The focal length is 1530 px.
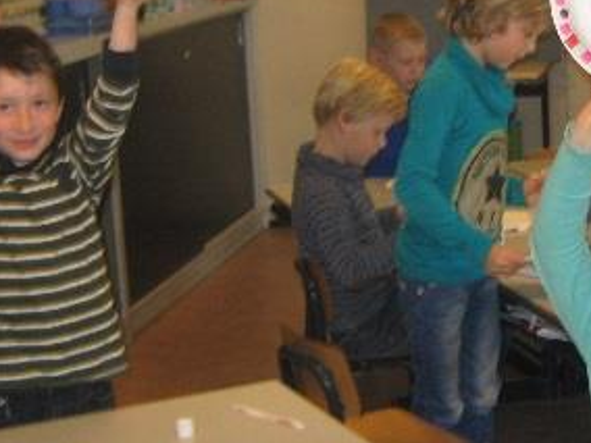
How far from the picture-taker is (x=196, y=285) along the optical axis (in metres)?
6.87

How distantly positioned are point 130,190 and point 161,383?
891 millimetres

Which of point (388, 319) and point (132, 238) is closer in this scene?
point (388, 319)

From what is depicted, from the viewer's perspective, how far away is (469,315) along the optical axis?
3.71m

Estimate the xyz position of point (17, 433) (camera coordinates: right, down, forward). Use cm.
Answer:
(-48, 37, 275)

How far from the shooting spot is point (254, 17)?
7936 mm

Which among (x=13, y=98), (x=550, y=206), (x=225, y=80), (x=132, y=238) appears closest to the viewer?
(x=550, y=206)

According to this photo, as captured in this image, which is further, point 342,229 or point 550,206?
point 342,229

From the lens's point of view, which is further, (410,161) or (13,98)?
(410,161)

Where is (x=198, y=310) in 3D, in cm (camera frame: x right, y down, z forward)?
(-40, 38, 648)

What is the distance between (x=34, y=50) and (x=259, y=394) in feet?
2.57

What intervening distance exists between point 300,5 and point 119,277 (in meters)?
2.68

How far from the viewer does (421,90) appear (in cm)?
358

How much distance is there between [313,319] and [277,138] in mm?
4408

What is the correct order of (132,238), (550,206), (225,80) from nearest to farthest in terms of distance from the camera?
(550,206) → (132,238) → (225,80)

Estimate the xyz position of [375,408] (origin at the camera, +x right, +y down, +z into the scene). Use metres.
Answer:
(0.20, 0.47, 3.81)

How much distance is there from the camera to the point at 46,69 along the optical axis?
9.80 ft

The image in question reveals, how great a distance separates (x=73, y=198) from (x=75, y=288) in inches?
6.9

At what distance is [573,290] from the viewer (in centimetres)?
219

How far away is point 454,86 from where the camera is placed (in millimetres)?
3526

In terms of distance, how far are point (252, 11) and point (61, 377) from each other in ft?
16.4

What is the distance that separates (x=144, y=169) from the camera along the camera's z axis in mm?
6173

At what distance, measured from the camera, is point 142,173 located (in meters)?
6.15
